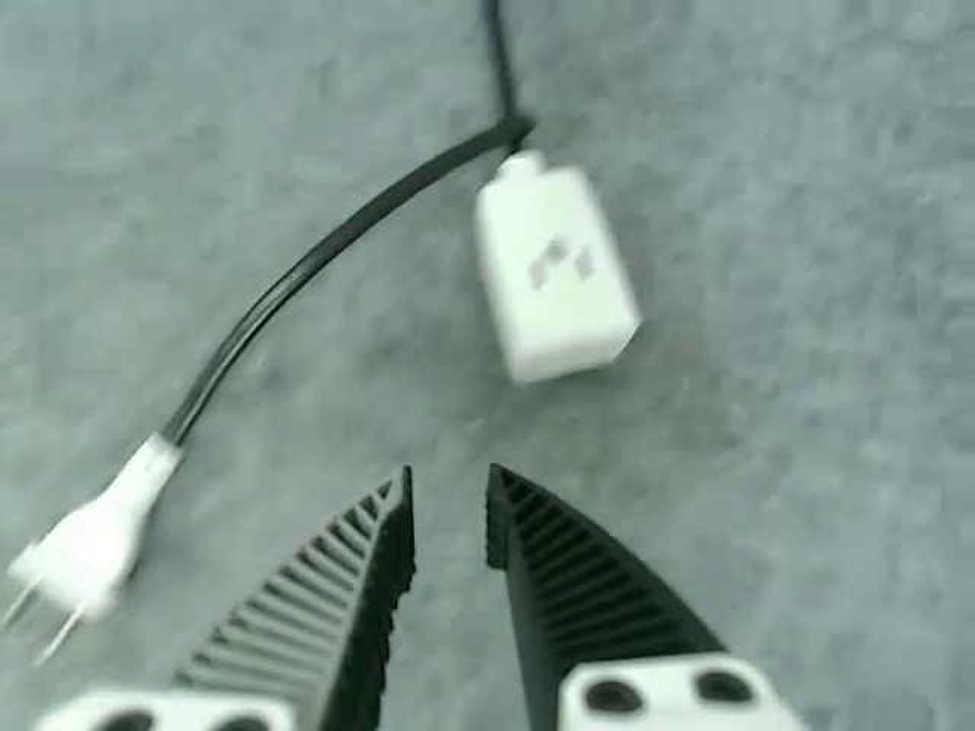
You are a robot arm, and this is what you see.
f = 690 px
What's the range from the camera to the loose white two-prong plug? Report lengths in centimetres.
Approx. 15.5 centimeters

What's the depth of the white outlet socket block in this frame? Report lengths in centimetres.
Approx. 16.6 centimeters

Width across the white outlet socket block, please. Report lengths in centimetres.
Approx. 3.4 centimeters

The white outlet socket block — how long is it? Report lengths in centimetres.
Approx. 5.8 centimeters

